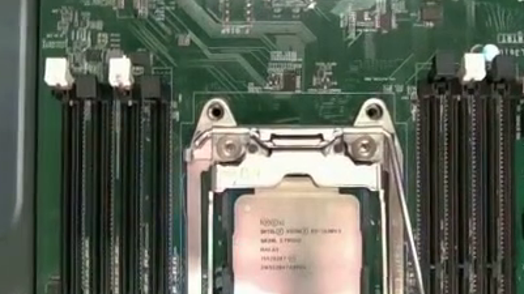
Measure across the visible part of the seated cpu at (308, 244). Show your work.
True size ~ 4.3 cm
Edges: (231, 246), (360, 244)
Size in the image = sqrt((360 - 231)**2 + (246 - 244)**2) = 129 px
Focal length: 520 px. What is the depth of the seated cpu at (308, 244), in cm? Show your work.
Depth = focal length * true size / size in the image = 520 * 4.3 / 129 = 17.3 cm
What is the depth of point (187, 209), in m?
0.178
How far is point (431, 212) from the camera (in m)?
0.180
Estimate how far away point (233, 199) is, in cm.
17.4
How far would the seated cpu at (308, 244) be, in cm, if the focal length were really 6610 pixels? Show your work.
Depth = focal length * true size / size in the image = 6610 * 4.3 / 129 = 220.3 cm
